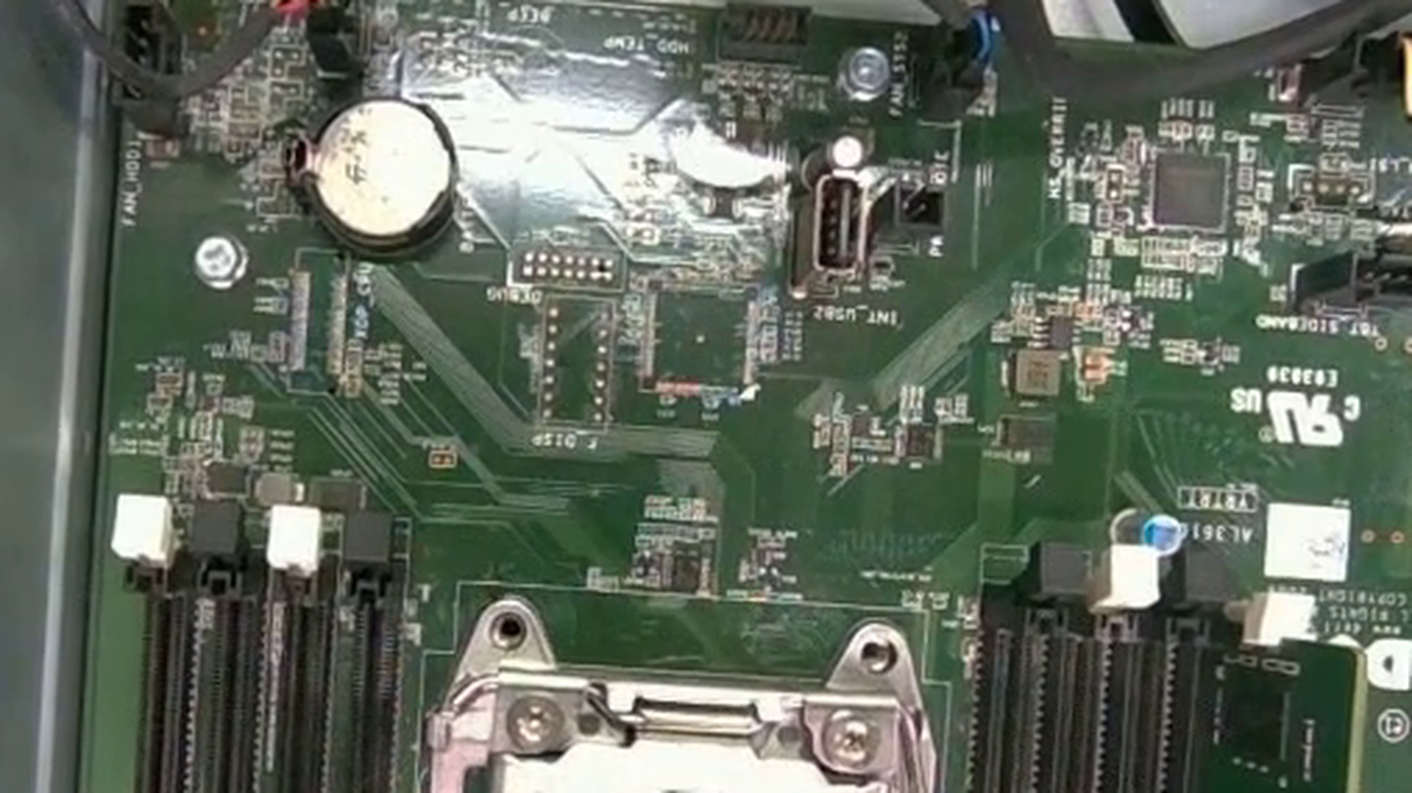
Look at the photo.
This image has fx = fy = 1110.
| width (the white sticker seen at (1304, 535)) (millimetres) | 14 |
